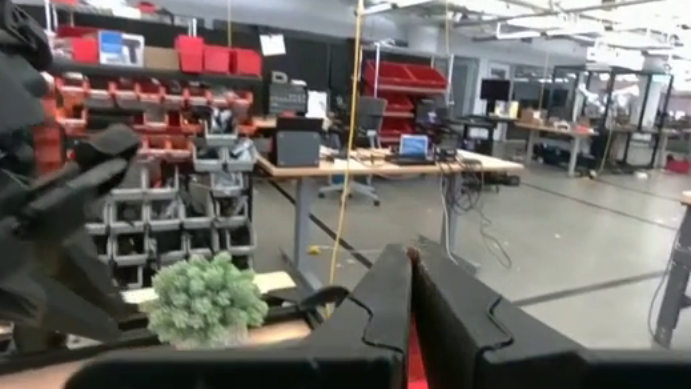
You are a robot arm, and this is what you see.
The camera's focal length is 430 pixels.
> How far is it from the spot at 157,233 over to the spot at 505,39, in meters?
5.19
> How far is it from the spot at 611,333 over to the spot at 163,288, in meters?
2.57
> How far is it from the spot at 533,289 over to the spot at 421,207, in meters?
1.77
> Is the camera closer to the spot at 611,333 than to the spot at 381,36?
Yes
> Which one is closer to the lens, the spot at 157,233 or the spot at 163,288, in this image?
spot at 163,288
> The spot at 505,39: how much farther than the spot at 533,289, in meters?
2.84
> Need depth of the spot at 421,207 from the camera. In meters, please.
4.46
